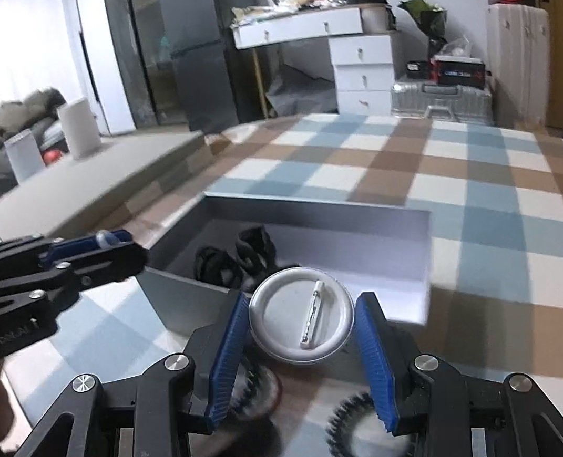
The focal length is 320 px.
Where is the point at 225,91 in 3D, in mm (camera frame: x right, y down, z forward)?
(-384, -903, 1996)

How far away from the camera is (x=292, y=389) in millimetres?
179

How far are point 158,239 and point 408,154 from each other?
353 mm

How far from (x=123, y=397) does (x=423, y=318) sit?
120 millimetres

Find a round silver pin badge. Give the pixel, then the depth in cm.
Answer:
(302, 316), 12.3 cm

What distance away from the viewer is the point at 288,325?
0.397 ft

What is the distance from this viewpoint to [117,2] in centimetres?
197.5

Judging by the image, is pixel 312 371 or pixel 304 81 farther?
pixel 304 81

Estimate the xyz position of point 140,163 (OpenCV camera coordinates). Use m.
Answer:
(-0.214, -0.096, 0.449)

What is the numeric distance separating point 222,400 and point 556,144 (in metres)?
0.600

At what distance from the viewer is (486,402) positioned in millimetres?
61

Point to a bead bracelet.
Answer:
(366, 440)

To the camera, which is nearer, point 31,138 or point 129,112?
point 31,138

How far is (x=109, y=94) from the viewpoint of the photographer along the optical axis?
2.619 m

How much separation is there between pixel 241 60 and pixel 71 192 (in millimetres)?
1853

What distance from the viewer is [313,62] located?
6.756 ft

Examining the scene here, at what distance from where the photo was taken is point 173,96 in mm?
2360

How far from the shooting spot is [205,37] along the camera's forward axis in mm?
1809

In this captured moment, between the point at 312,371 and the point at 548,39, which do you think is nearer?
the point at 312,371
